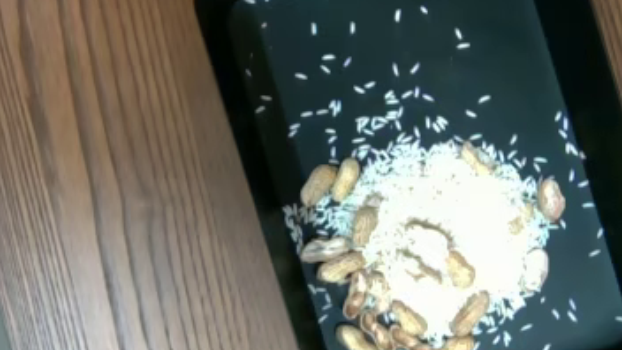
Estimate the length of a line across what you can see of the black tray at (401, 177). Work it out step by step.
Real span ≈ 19.2 cm
Edge pixels: (261, 220), (620, 112)
Apparent span = √((620 - 261)² + (220 - 112)²) = 375 px
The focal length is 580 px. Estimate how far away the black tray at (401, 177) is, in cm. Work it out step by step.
Distance = focal length · real span / apparent span = 580 · 19.2 / 375 = 29.7 cm
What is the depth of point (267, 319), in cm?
33.3
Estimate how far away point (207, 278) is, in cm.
33.5
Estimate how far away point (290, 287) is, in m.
0.32
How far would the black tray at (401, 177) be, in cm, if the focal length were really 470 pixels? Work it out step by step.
Distance = focal length · real span / apparent span = 470 · 19.2 / 375 = 24.1 cm
